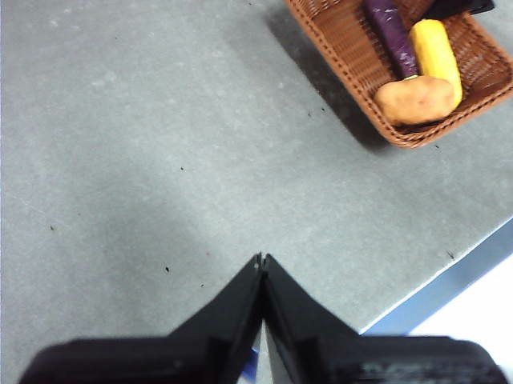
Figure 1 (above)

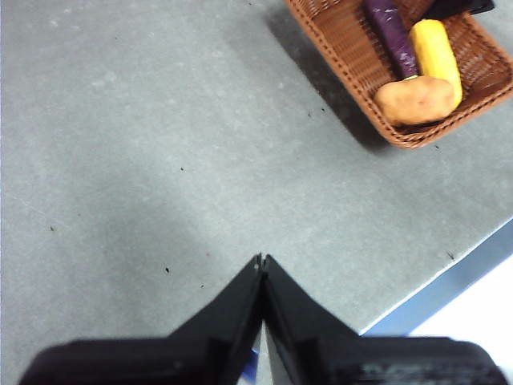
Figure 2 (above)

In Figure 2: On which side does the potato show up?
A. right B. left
A
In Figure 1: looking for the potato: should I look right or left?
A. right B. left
A
